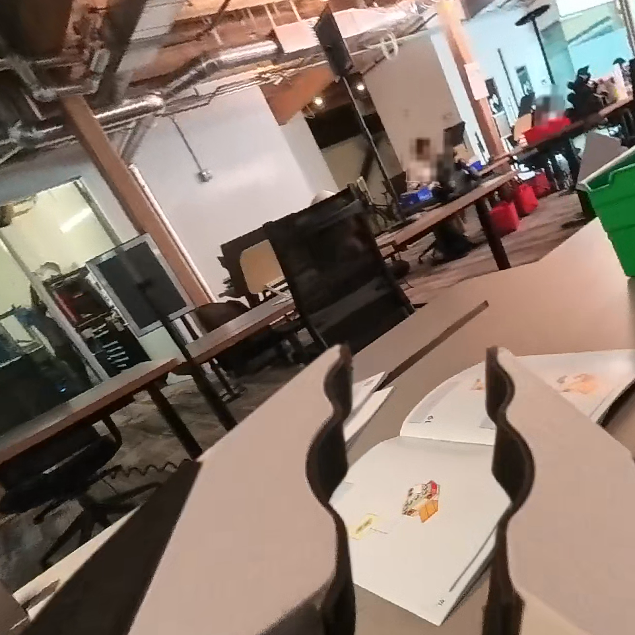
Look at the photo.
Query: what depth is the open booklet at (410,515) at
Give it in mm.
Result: Somewhere near 291 millimetres.
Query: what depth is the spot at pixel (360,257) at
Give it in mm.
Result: Somewhere near 2349 millimetres.
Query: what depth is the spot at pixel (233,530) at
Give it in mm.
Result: Somewhere near 80 millimetres.
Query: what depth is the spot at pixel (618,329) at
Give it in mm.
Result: Somewhere near 392 millimetres.
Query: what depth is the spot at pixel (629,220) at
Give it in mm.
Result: Somewhere near 457 millimetres.
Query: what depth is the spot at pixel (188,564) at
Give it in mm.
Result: Somewhere near 75 millimetres.
